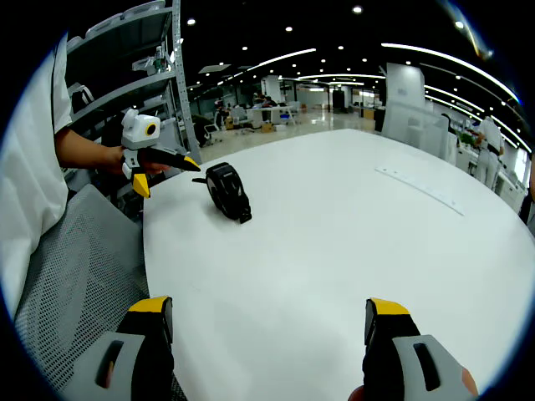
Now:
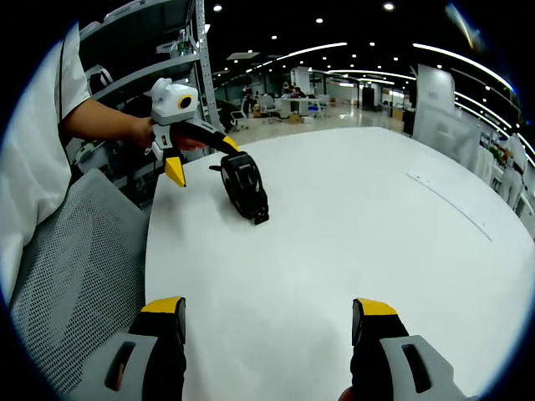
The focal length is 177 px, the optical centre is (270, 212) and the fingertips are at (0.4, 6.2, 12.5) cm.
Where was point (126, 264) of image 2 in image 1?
[125, 273]
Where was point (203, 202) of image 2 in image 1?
[191, 210]
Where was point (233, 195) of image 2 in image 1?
[219, 200]
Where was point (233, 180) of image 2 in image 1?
[219, 188]
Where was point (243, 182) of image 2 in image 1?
[228, 188]
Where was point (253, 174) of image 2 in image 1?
[236, 180]
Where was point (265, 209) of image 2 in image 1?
[247, 209]
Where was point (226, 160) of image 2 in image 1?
[212, 171]
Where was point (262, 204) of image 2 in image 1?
[245, 205]
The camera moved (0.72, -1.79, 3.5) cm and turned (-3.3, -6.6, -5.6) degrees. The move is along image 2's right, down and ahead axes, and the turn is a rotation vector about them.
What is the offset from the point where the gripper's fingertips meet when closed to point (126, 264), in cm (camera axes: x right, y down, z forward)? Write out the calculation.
In image 1: (125, 273)
Lens distortion: too large to triangulate
Depth by eye: about 19.9 cm
Right of the camera: about -22.2 cm
Down from the camera: about 8.1 cm
Offset = (right, down, depth) - fingertips = (-22.2, 8.1, 19.9) - (0.4, 6.2, 12.5) = (-22.6, 1.9, 7.4) cm
If I closed now, would that point be between the fingertips? no
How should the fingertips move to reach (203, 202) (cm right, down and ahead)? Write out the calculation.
In image 1: (191, 210)
Lens distortion: too large to triangulate
Depth by eye: about 33.3 cm
Right of the camera: about -13.2 cm
Down from the camera: about -1.9 cm
Offset = (right, down, depth) - fingertips = (-13.2, -1.9, 33.3) - (0.4, 6.2, 12.5) = (-13.6, -8.1, 20.8) cm
If I closed now, would that point be between the fingertips? no
